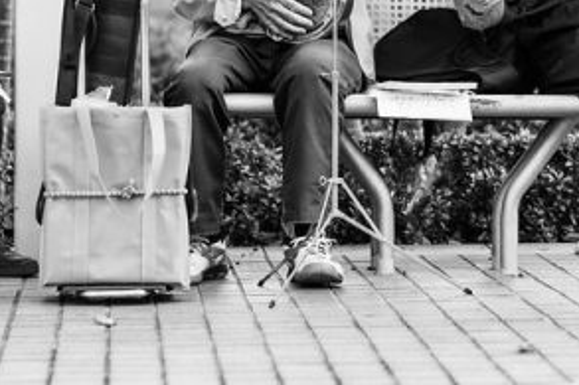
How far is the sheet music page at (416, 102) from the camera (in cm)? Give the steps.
Endpoints: (370, 93), (475, 95)
True span ≈ 32.9 cm
Apparent span = √((475 − 370)² + (95 − 93)²) = 105 px
Focal length ≈ 2320 px
Distance = focal length × true span ÷ apparent span = 2320 × 32.9 ÷ 105 = 726.9 cm
